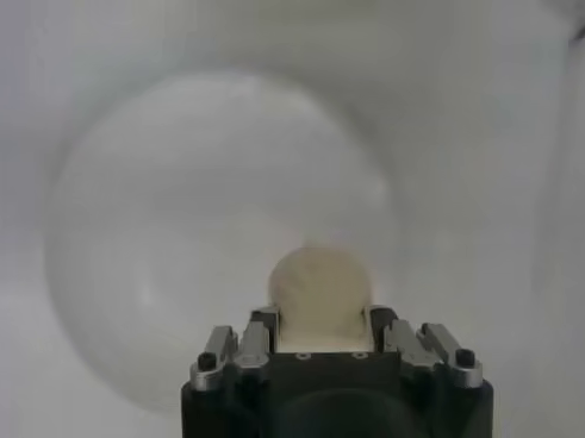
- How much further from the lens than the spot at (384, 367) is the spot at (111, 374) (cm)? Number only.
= 20.0
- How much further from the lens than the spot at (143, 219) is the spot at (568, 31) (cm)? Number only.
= 6.4
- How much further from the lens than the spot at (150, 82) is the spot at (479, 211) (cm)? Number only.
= 6.3
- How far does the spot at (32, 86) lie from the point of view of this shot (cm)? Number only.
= 33.6
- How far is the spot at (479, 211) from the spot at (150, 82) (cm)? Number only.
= 34.7
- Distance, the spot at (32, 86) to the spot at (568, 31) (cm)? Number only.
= 53.1
